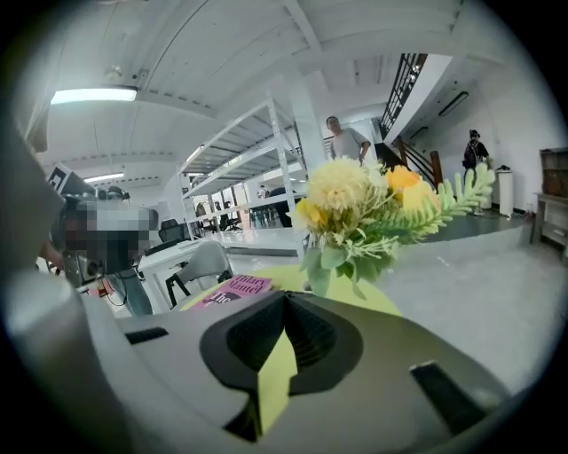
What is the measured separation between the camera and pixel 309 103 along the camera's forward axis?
1.15m

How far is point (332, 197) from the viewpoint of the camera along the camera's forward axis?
118 mm

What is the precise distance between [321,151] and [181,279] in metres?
1.72

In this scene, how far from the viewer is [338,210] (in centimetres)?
12.1

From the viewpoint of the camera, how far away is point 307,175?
1428 millimetres

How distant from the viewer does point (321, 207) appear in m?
0.13

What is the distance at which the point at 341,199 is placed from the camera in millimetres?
114

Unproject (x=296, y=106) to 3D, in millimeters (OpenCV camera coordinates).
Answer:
(131, -1311, 1214)

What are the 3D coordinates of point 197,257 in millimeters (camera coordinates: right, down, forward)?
(-722, 280, 972)

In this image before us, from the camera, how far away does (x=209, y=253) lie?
978 millimetres

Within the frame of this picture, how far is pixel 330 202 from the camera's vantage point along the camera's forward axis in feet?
0.40

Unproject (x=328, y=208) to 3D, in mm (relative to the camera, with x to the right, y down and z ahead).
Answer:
(43, -15, 127)

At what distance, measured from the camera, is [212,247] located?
38.80 inches
